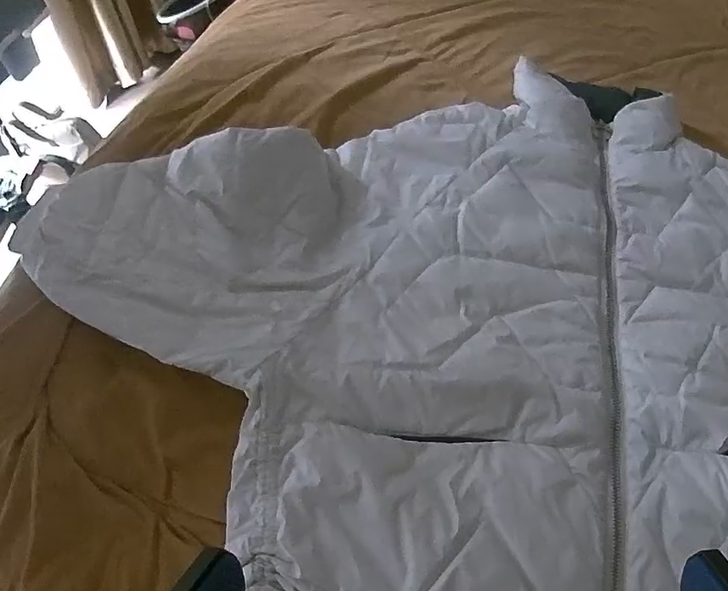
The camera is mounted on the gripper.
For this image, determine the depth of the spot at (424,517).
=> 33.7 cm.
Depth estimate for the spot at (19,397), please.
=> 45.1 cm.
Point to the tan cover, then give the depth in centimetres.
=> (473,1), 82.0 cm
